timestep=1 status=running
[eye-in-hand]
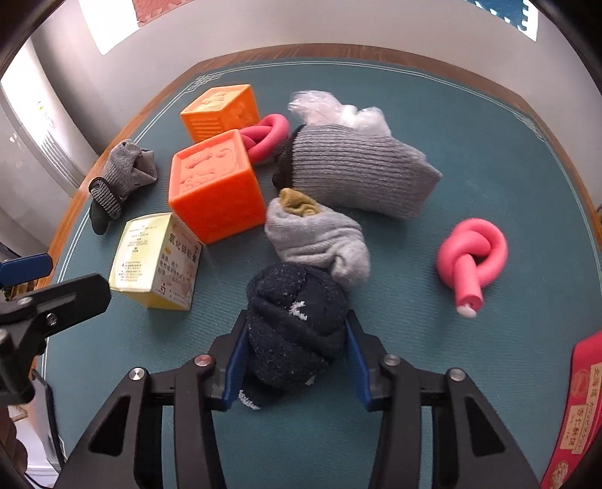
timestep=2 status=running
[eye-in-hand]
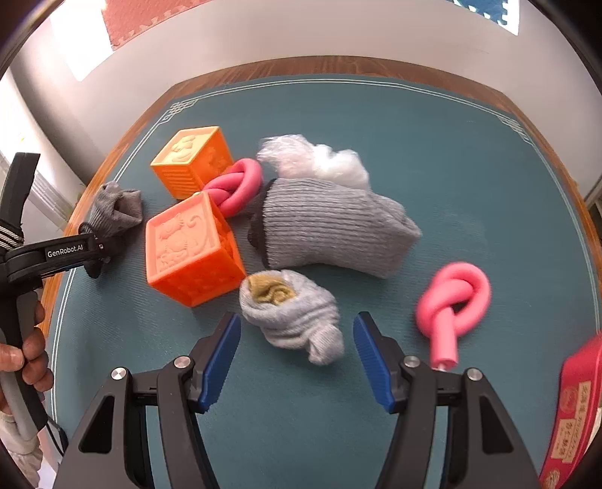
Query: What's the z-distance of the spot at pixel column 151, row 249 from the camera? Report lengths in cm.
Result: About 12.9 centimetres.
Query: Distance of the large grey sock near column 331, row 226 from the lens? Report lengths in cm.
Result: About 12.6 centimetres.
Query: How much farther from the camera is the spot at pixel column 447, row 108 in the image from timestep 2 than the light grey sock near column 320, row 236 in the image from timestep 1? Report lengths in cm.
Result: 13.4 centimetres.
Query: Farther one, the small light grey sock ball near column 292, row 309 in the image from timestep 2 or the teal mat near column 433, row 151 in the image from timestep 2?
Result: The teal mat.
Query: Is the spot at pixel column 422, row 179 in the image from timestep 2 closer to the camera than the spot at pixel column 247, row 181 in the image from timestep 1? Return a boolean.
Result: False
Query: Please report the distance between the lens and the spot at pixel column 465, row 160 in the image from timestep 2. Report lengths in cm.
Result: About 19.7 centimetres.
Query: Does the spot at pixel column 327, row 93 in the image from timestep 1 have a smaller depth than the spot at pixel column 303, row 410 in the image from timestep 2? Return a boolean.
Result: False
